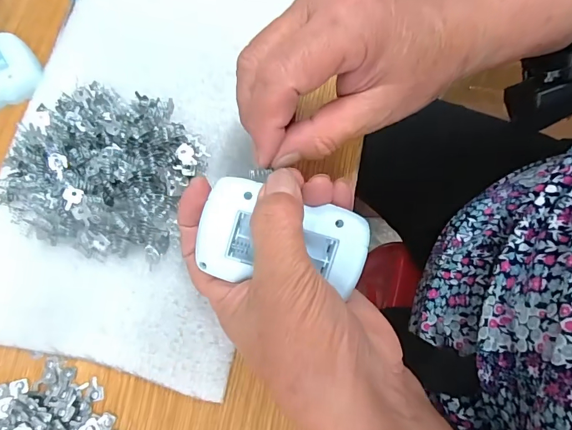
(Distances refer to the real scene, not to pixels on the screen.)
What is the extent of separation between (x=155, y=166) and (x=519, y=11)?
219 millimetres

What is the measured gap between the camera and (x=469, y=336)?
0.298 meters

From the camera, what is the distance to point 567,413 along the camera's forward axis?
197 millimetres

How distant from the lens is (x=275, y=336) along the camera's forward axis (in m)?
0.171

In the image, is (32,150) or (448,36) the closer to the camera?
(448,36)

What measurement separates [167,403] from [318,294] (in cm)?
12.9

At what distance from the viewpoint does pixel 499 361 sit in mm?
253

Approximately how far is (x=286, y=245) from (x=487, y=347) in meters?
0.172

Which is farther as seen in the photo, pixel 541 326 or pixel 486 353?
pixel 486 353

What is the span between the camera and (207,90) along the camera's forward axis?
0.309m

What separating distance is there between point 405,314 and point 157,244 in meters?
0.293

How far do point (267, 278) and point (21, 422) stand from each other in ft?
0.569

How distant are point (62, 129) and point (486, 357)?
0.316m

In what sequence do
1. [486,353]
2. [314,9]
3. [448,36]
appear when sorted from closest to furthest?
[314,9]
[448,36]
[486,353]

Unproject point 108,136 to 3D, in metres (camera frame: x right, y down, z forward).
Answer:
(-0.114, -0.049, 0.262)

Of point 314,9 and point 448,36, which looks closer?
point 314,9

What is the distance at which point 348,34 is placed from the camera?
0.595 ft

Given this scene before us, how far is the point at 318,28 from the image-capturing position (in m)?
0.183

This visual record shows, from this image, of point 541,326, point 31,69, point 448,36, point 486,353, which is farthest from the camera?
point 31,69

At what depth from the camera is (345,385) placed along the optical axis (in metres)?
0.160

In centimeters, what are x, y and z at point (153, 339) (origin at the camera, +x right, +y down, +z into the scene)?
(-7.9, 7.5, 23.7)

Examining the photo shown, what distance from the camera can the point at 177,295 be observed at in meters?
0.248

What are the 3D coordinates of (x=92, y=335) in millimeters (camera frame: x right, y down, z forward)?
(-117, 73, 237)
